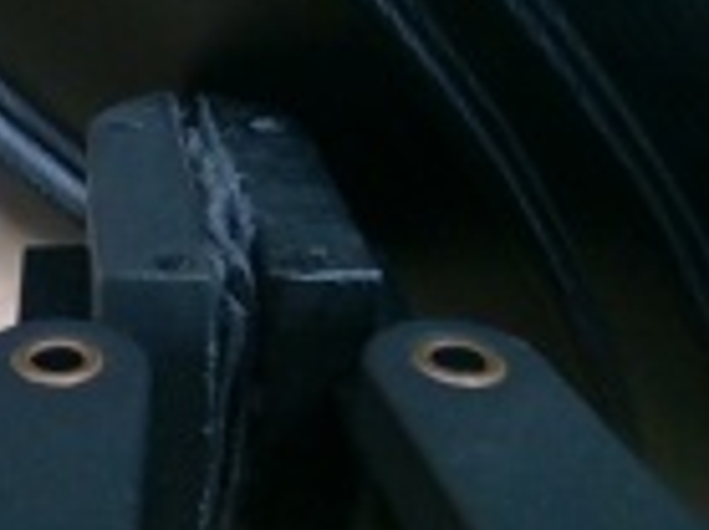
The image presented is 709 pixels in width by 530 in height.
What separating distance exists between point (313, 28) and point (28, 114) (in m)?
0.038

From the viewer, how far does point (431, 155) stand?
0.096 meters

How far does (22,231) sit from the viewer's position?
12.0 cm

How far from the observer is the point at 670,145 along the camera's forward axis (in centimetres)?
8.9

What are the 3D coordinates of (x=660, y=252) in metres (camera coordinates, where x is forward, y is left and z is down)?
(0.093, -0.023, -0.001)

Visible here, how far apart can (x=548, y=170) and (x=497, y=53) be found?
0.034 ft

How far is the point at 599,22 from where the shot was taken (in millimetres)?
86

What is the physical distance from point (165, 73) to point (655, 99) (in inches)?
1.65

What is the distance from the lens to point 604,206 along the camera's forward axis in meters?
0.093

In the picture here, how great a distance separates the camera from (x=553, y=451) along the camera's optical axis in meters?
0.070

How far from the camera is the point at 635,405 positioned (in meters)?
0.101

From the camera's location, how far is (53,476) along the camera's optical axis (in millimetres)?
62

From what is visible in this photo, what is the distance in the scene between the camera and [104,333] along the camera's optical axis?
0.074 m

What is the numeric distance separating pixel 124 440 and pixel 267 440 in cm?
2.2

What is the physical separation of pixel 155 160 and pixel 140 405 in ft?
0.097

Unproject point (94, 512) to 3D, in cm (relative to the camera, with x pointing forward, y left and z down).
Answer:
(6.0, 1.4, 1.4)

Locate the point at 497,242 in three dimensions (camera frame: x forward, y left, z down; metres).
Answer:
(0.098, -0.011, -0.002)
